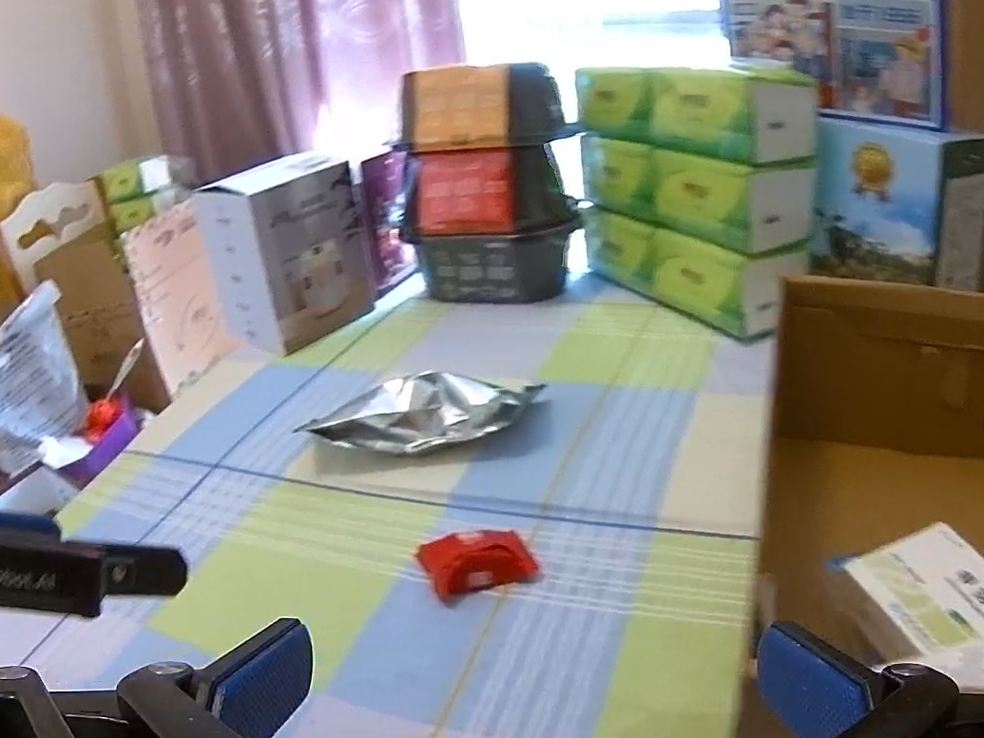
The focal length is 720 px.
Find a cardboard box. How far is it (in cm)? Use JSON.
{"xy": [904, 200], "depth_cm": 54.4}
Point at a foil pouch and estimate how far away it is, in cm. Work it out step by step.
Pixel: (418, 414)
Edges: (311, 433), (540, 392)
Size in the image = sqrt((540 - 311)**2 + (433 - 392)**2) = 233 px
Physical size ~ 17.3 cm
Distance from the camera = focal length * physical size / size in the image = 720 * 17.3 / 233 = 53.5 cm
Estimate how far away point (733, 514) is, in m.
0.45
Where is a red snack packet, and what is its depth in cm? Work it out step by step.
Pixel: (460, 564)
Edges: (427, 574), (527, 547)
Size in the image = sqrt((527 - 427)**2 + (574 - 547)**2) = 104 px
Physical size ~ 6.3 cm
Distance from the camera = focal length * physical size / size in the image = 720 * 6.3 / 104 = 43.6 cm
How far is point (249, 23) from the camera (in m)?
1.47
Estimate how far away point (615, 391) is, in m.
0.59
